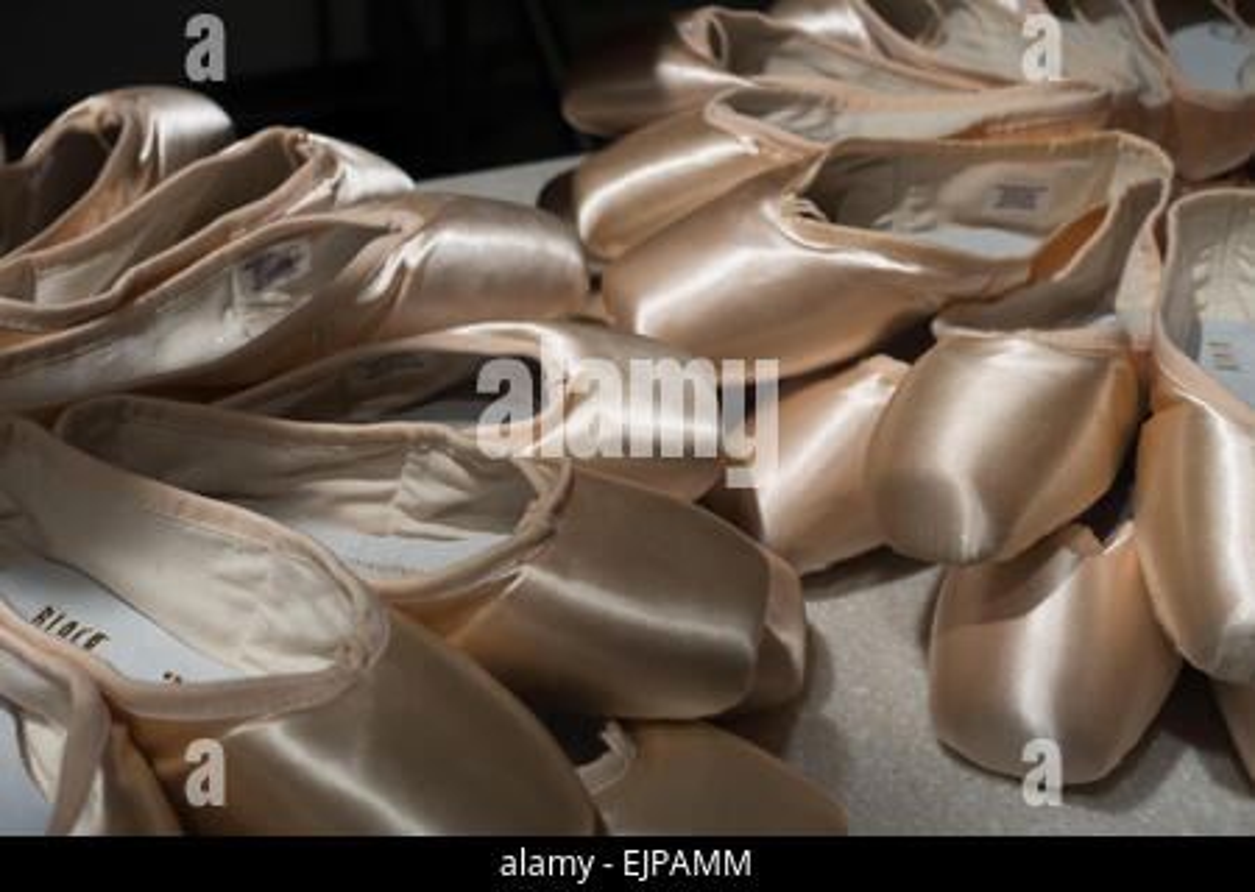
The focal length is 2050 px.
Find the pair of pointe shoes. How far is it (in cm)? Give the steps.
Pixel: (882, 246)
Endpoints: (609, 308), (1172, 168)
Span in the image = sqrt((1172 - 609)**2 + (308 - 168)**2) = 580 px
Actual span ~ 19.0 cm
Depth = focal length * actual span / span in the image = 2050 * 19.0 / 580 = 67.2 cm
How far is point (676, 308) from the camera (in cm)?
66.9
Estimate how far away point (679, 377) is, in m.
0.627
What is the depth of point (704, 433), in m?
0.612
